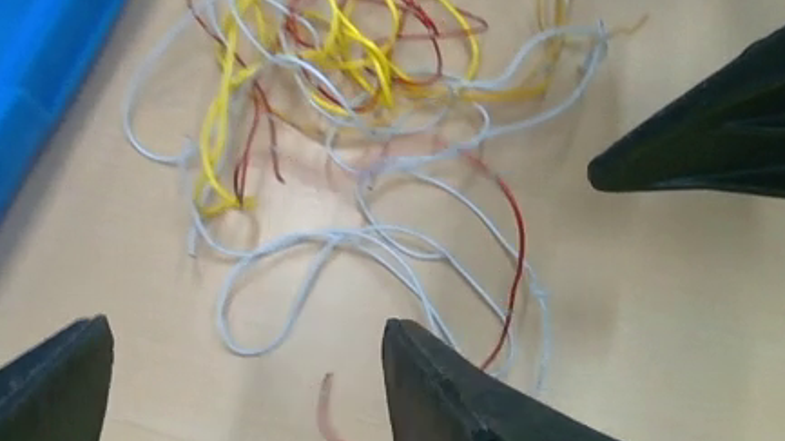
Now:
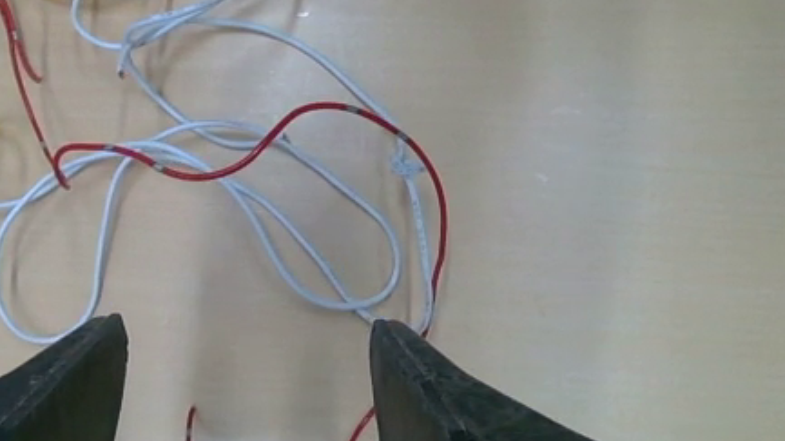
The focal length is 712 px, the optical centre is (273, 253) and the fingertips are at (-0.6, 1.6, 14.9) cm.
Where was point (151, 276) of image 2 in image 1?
[327, 326]
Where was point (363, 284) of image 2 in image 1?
[475, 355]
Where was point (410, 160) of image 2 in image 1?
[543, 289]
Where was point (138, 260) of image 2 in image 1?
[321, 313]
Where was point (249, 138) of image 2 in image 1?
[420, 249]
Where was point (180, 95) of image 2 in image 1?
[379, 213]
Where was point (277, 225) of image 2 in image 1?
[423, 307]
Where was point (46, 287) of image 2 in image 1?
[250, 319]
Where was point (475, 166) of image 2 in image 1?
[583, 306]
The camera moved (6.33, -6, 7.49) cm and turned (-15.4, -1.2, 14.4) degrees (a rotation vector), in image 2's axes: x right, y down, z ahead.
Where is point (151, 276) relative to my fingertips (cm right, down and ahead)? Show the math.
Same point in image 1: (327, 326)
Lens distortion: small
With the camera's turn undone = (327, 326) rotated by (15.4, 1.2, -14.4) degrees = (335, 117)
Parallax in x = 335 - 151 = 184 px
Pixels from centre = 335 - 273 = 62 px
Depth = (focal length * move right - pixels from centre * move ahead) / parallax = (712 * 6.33 - 62 * 7.49) / 184 = (4506.96 - 464.38) / 184 = 4042.58 / 184 = 22.0 cm
Right of the camera = (x - centre x) * depth / focal length = (151 - 273) * 22.0 / 712 = -3.8 cm
Down from the camera = (y - centre y) * depth / focal length = (276 - 253) * 22.0 / 712 = 0.7 cm
From the fingertips = (right, down, depth) - fingertips = (-3.8, 0.7, 22.0) - (-0.6, 1.6, 14.9) = (-3.2, -0.9, 7.1) cm
Between the fingers? no
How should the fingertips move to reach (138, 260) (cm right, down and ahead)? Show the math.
Same point in image 1: (321, 313)
Lens distortion: small
With the camera's turn undone = (321, 313) rotated by (15.4, 1.2, -14.4) degrees = (326, 106)
Parallax in x = 326 - 138 = 188 px
Pixels from centre = 326 - 273 = 53 px
Depth = (focal length * move right - pixels from centre * move ahead) / parallax = (712 * 6.33 - 53 * 7.49) / 188 = (4506.96 - 396.97) / 188 = 4109.99 / 188 = 21.9 cm
Right of the camera = (x - centre x) * depth / focal length = (138 - 273) * 21.9 / 712 = -4.2 cm
Down from the camera = (y - centre y) * depth / focal length = (260 - 253) * 21.9 / 712 = 0.2 cm
From the fingertips = (right, down, depth) - fingertips = (-4.2, 0.2, 21.9) - (-0.6, 1.6, 14.9) = (-3.6, -1.4, 7.0) cm
Between the fingers? no
